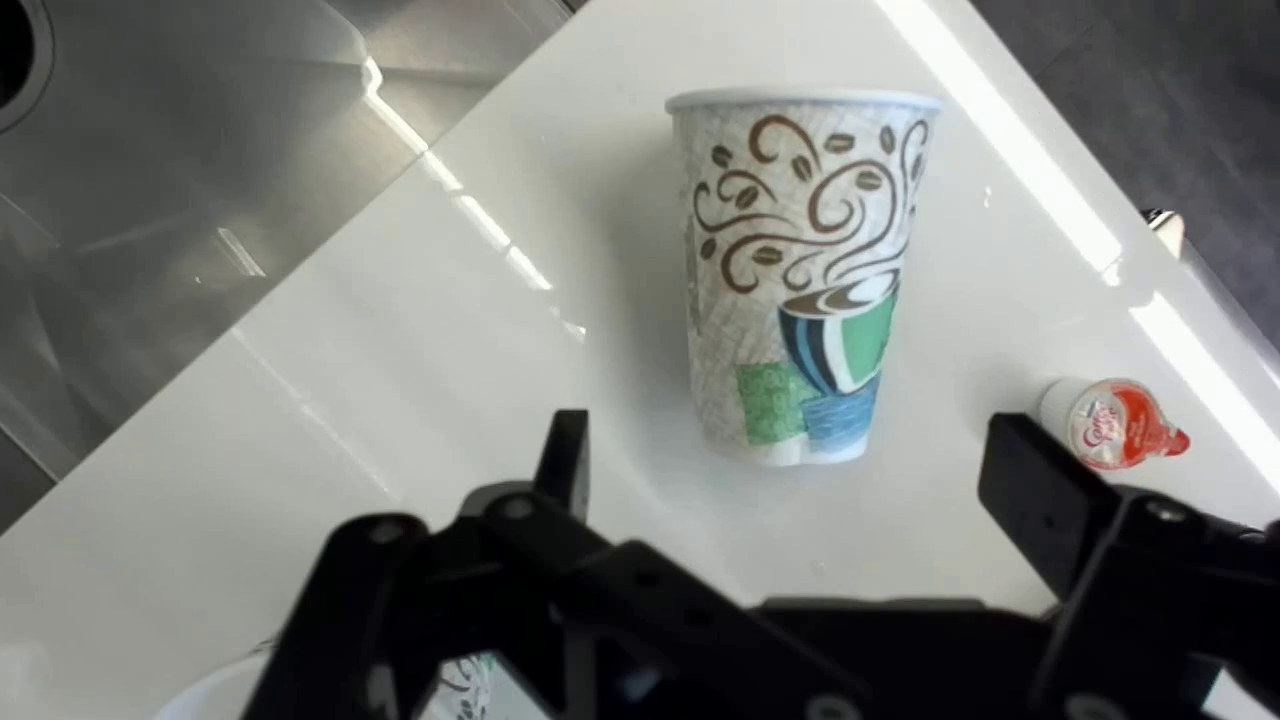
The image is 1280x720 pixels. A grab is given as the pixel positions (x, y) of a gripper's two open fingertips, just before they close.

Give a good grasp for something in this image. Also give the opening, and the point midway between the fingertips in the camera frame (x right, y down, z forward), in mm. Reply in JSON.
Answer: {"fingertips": [[1037, 466], [1136, 376]], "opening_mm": 52, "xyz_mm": [173, 23, 287]}

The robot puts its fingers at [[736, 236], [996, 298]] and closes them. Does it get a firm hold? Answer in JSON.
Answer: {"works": false, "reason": "finger_hits_object"}

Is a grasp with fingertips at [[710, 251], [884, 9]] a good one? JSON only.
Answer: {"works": false, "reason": "slips"}

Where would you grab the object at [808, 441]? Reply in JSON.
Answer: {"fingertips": [[649, 286], [923, 298]]}

